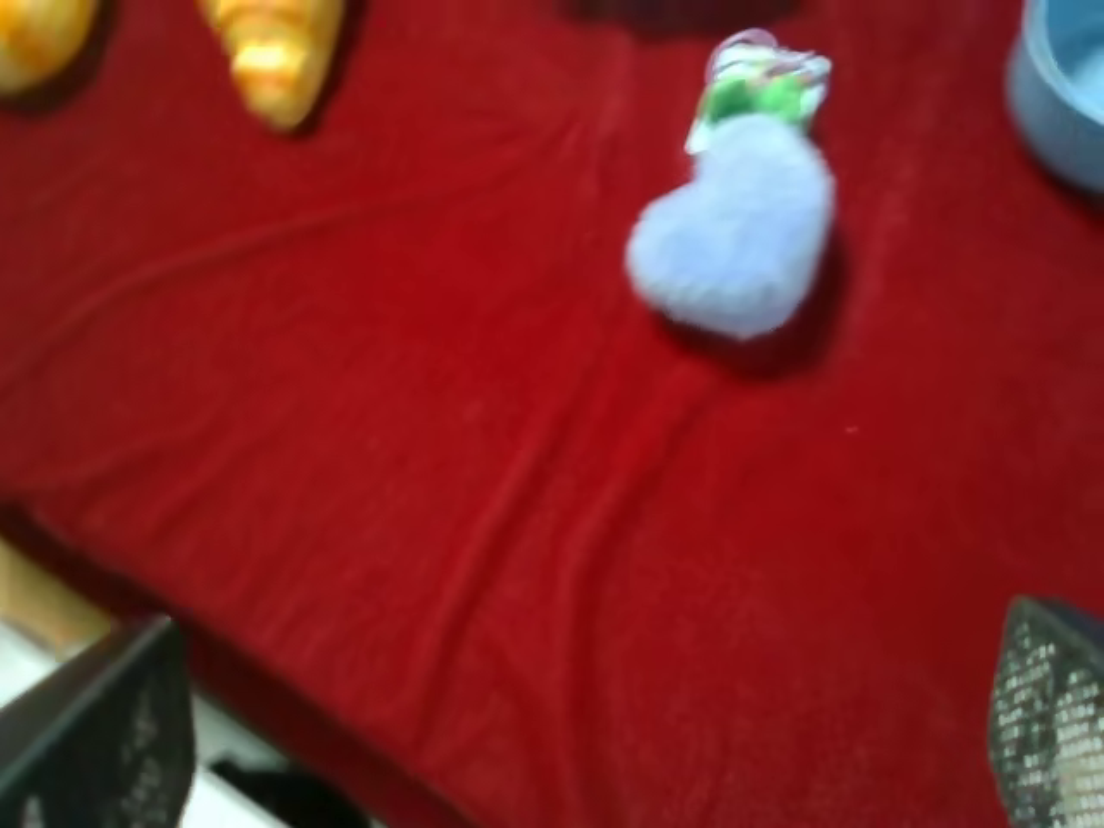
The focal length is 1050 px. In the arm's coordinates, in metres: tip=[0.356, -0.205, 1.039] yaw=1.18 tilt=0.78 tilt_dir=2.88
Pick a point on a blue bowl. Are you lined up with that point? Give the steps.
Blue bowl: pixel (1056, 73)
Where the gripper would land if lowered vertically: (636, 789)
Offset right in the image ≈ 0.178 m
Offset up in the image ≈ 0.264 m
Image right, in the arm's axes = (cos(yaw), sin(yaw)) = (cos(1.18), sin(1.18)) = (0.381, 0.925)
Image up, in the arm's axes = (-sin(yaw), cos(yaw)) = (-0.925, 0.381)
Move = offset right * image right + offset up * image up = 0.178 * (0.381, 0.925) + 0.264 * (-0.925, 0.381) = (-0.176, 0.265) m
Target = tip + move = (0.356, -0.205) + (-0.176, 0.265) = (0.180, 0.060) m
Length of the move = sqrt((-0.176)^2 + 0.265^2) = 0.318 m
Lined up (within 0.02 m)? 0.318 >= 0.02, so no
